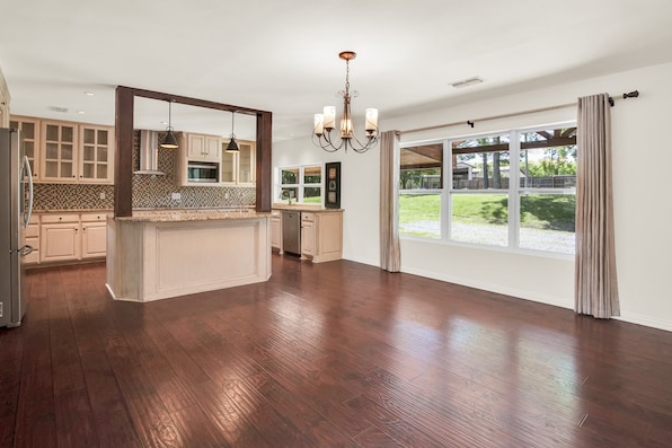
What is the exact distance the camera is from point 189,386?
90.3 inches

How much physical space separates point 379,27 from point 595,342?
10.3ft

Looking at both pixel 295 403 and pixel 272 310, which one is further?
pixel 272 310

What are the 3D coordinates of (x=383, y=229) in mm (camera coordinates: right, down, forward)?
(775, 88, 5891)

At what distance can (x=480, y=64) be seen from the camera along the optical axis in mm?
3496

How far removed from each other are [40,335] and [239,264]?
7.21ft

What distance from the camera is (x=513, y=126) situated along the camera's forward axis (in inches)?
178

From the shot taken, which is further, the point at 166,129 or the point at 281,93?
the point at 166,129

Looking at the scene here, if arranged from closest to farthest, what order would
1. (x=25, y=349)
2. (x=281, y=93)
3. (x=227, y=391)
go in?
(x=227, y=391)
(x=25, y=349)
(x=281, y=93)

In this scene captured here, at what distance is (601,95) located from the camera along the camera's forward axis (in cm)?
370

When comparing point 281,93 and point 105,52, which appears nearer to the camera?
point 105,52

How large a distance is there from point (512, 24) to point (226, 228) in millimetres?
3708

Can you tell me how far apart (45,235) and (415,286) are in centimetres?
580

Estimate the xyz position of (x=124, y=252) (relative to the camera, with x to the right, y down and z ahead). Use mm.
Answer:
(-2425, 321, 4129)

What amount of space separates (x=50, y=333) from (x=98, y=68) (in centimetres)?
257

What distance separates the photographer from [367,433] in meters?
1.87

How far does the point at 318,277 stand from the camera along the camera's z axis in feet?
17.7

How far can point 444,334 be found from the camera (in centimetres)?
324

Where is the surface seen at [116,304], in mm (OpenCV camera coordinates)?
(-2413, 878, 3970)

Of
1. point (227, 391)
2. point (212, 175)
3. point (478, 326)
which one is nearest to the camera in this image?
point (227, 391)

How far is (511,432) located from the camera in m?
1.91

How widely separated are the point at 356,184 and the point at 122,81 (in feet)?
12.8

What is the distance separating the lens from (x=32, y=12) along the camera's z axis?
254cm
